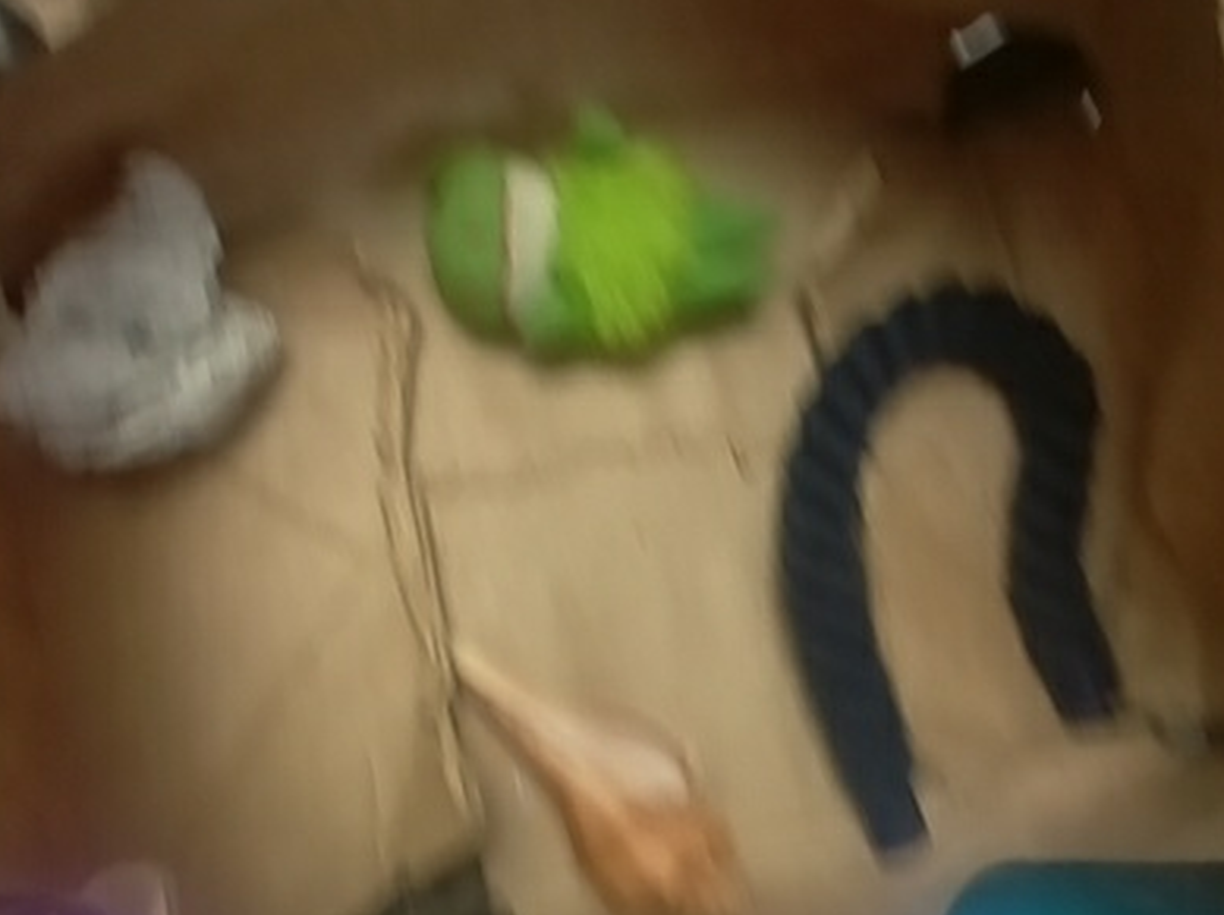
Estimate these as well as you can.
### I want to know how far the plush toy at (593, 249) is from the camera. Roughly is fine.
~0.23 m.

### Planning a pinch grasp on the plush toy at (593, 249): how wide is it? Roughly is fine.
~0.05 m.

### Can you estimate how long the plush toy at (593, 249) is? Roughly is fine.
~0.08 m.

